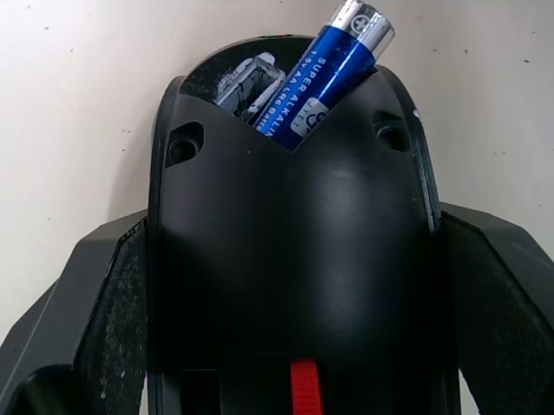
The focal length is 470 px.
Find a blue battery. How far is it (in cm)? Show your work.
Location: (343, 54)
Edge pixels: (300, 57), (347, 93)
Size in the image = sqrt((347 - 300)**2 + (93 - 57)**2) = 59 px
Actual size ~ 1.2 cm
Depth = focal length * actual size / size in the image = 470 * 1.2 / 59 = 9.6 cm
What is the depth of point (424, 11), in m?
0.13
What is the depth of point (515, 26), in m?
0.13
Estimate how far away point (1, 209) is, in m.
0.12
